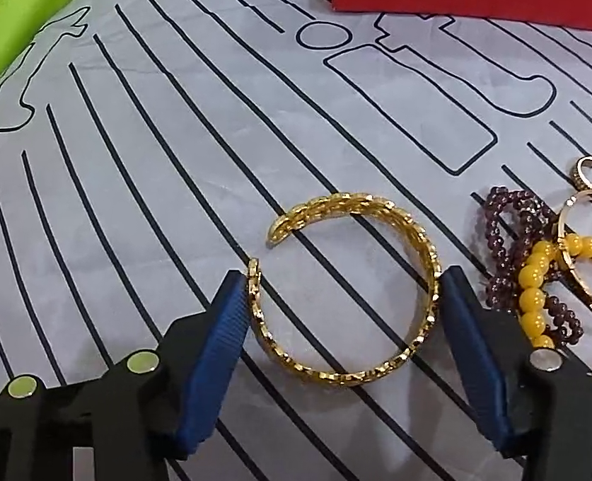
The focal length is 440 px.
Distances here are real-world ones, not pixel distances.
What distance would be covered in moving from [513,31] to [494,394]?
0.19m

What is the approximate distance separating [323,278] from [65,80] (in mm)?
153

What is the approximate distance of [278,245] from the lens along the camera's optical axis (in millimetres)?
139

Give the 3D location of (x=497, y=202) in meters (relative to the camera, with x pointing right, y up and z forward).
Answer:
(0.066, 0.011, 0.133)

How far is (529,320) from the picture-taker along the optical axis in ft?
0.35

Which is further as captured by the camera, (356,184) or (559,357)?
(356,184)

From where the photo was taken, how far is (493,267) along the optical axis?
0.13 metres

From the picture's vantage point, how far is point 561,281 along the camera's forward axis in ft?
0.41

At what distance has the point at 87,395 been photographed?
0.07 metres

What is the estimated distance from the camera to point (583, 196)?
0.442ft

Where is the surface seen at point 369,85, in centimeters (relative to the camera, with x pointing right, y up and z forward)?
(2.9, 6.2, 16.6)

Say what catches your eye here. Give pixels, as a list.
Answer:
- gold open cuff bracelet (349,291)

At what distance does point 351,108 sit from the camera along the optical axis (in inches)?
6.35

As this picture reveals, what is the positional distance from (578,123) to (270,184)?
13.2 cm

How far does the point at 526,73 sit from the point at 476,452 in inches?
6.26

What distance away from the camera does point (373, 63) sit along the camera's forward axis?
173 mm

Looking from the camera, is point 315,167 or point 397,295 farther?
point 315,167

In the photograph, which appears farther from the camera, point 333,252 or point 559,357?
point 333,252
